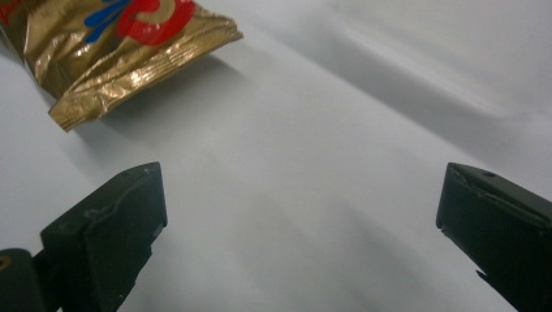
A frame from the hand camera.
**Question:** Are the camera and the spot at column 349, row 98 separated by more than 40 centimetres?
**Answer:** No.

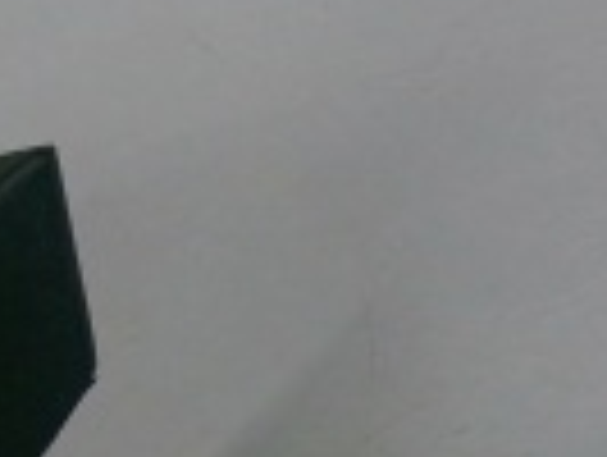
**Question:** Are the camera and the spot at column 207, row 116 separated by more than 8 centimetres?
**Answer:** Yes.

